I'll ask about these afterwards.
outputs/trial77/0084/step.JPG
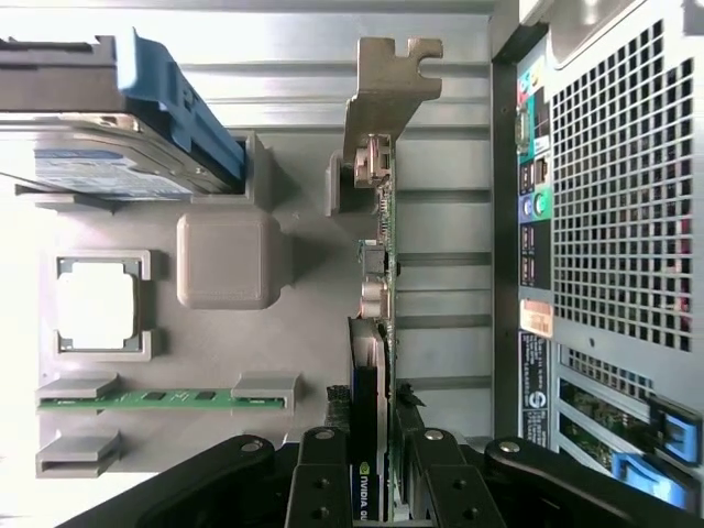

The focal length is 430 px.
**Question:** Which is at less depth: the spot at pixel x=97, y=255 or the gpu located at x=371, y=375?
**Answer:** gpu located at x=371, y=375

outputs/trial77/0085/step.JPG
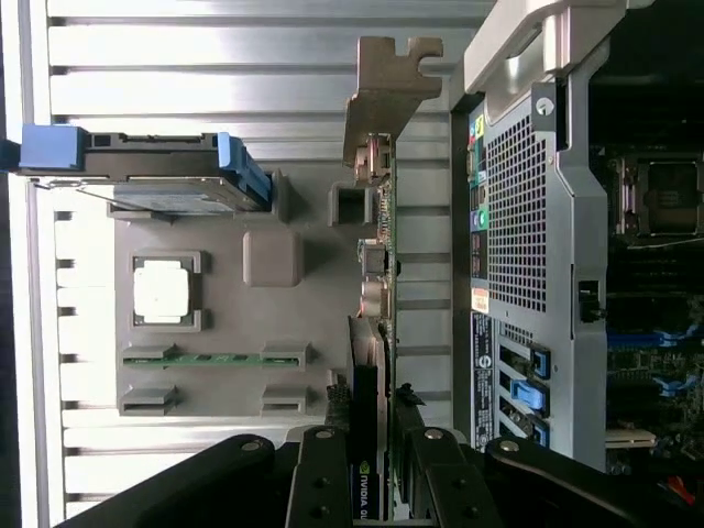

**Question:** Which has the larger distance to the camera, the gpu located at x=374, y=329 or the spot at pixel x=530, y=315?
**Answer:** spot at pixel x=530, y=315

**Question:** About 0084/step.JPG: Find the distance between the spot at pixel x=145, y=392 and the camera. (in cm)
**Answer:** 26.0

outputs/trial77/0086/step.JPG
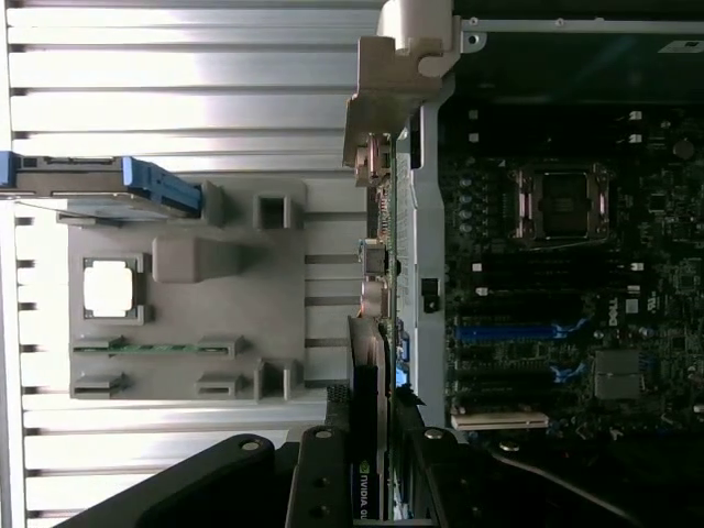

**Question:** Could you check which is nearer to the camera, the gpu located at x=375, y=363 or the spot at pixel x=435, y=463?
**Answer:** spot at pixel x=435, y=463

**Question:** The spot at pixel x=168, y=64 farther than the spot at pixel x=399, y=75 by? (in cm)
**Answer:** 28.9

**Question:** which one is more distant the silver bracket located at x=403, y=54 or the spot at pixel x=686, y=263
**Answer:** spot at pixel x=686, y=263

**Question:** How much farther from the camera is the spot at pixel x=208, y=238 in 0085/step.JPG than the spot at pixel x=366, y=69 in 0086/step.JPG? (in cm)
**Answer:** 24.2

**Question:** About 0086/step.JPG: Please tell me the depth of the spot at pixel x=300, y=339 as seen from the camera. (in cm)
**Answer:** 41.2

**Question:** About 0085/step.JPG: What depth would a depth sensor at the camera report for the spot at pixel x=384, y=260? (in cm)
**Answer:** 14.8

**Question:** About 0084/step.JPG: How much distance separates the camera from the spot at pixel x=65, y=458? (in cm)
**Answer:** 24.3

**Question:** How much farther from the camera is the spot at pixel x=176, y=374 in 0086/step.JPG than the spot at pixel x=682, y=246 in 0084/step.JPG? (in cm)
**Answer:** 26.8

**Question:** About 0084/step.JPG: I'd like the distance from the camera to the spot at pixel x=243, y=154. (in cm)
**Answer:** 23.0

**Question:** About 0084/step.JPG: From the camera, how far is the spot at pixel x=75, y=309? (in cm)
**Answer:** 24.7

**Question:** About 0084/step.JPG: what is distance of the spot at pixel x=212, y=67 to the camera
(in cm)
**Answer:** 27.1

